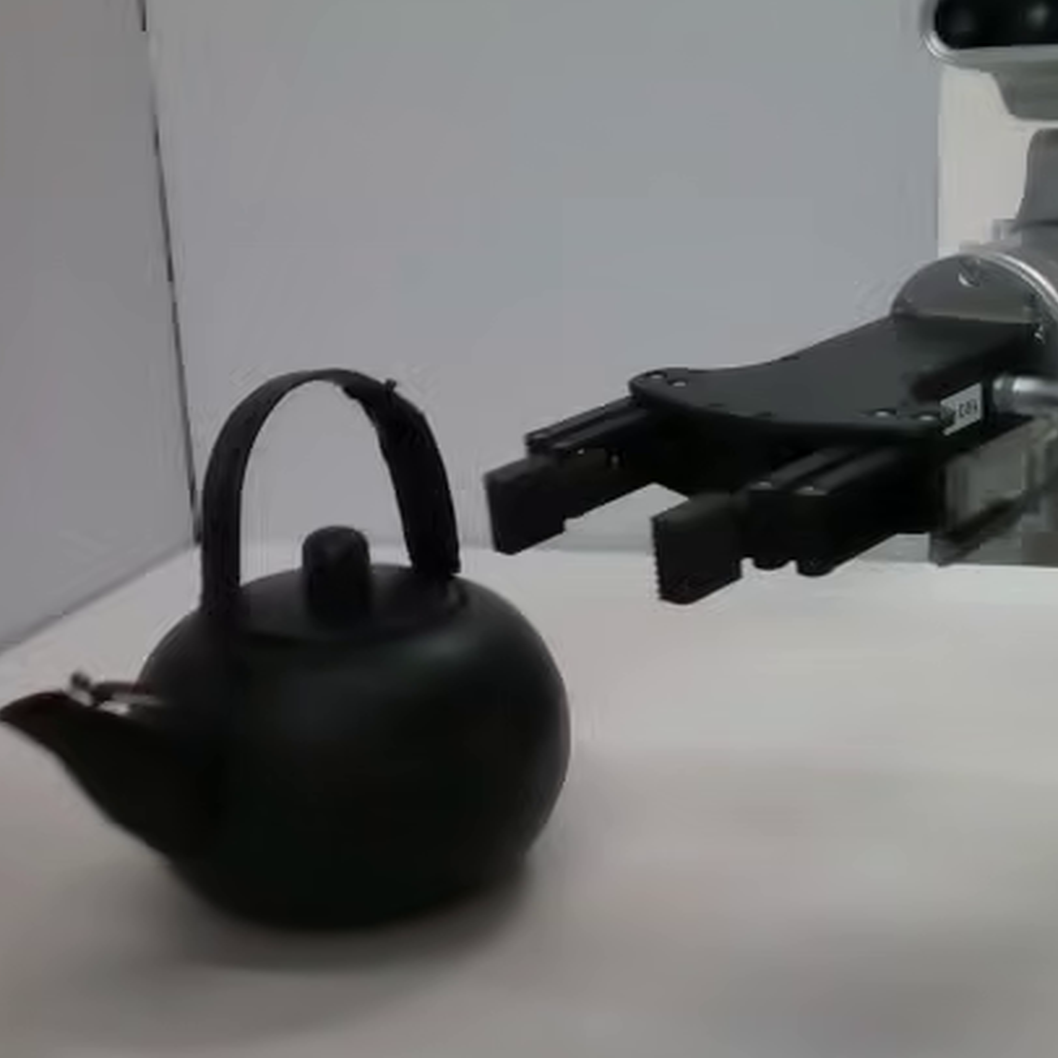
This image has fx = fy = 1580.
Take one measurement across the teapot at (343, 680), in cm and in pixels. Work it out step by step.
True size ≈ 13.2 cm
Endpoints: (186, 882), (457, 535)
Size in pixels = √((457 − 186)² + (882 − 535)²) = 440 px
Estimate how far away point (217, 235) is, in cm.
83.0
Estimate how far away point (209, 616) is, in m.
0.445
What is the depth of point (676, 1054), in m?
0.395
